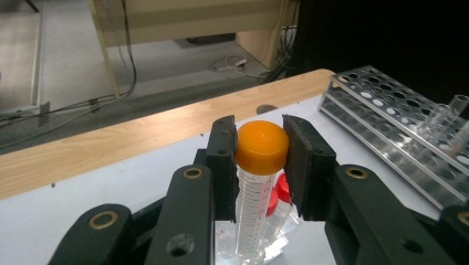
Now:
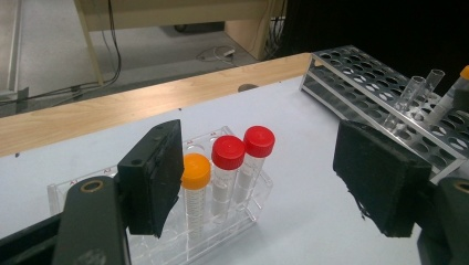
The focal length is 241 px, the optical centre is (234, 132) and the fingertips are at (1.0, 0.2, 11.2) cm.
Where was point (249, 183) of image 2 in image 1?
[278, 222]
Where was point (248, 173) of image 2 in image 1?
[279, 215]
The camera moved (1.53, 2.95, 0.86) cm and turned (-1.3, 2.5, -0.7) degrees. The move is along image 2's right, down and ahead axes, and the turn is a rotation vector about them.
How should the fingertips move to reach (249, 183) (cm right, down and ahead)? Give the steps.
Match in image 1: (278, 222)
Lens distortion: small
With the camera's turn undone = (278, 222) rotated by (1.3, -2.5, 0.7) degrees = (266, 216)
Parallax in y = 216 - 183 = 33 px
Pixels from centre = 216 - 132 = 84 px
Depth = (focal length * move down - pixels from centre * move ahead) / parallax = (241 * 2.95 - 84 * 0.86) / 33 = (710.95 - 72.24) / 33 = 638.71 / 33 = 19.4 cm
Right of the camera = (x - centre x) * depth / focal length = (249 - 234) * 19.4 / 241 = 1.2 cm
Down from the camera = (y - centre y) * depth / focal length = (183 - 132) * 19.4 / 241 = 4.1 cm
Offset = (right, down, depth) - fingertips = (1.2, 4.1, 19.4) - (1.0, 0.2, 11.2) = (0.2, 3.9, 8.2) cm
Is that point where the fingertips would close? no
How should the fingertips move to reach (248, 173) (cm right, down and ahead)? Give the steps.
Match in image 1: (279, 215)
Lens distortion: small
With the camera's turn undone = (279, 215) rotated by (1.3, -2.5, 0.7) degrees = (267, 209)
Parallax in y = 209 - 173 = 36 px
Pixels from centre = 209 - 132 = 77 px
Depth = (focal length * move down - pixels from centre * move ahead) / parallax = (241 * 2.95 - 77 * 0.86) / 36 = (710.95 - 66.22) / 36 = 644.73 / 36 = 17.9 cm
Right of the camera = (x - centre x) * depth / focal length = (248 - 234) * 17.9 / 241 = 1.0 cm
Down from the camera = (y - centre y) * depth / focal length = (173 - 132) * 17.9 / 241 = 3.0 cm
Offset = (right, down, depth) - fingertips = (1.0, 3.0, 17.9) - (1.0, 0.2, 11.2) = (0.0, 2.8, 6.7) cm
Is that point where the fingertips would close? no
